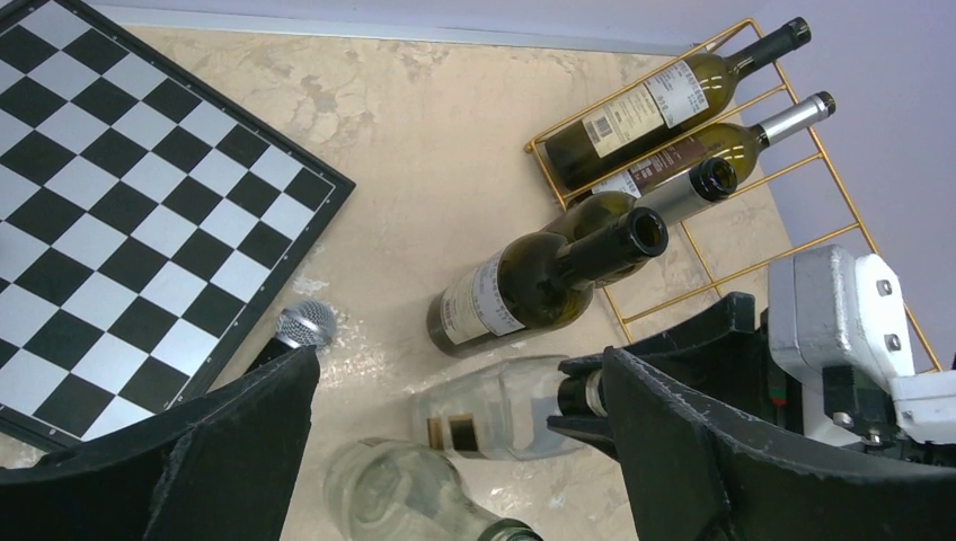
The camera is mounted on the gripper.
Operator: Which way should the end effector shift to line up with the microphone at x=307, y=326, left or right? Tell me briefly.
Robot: left
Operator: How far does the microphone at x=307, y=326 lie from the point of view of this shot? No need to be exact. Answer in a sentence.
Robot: The depth is 41 cm.
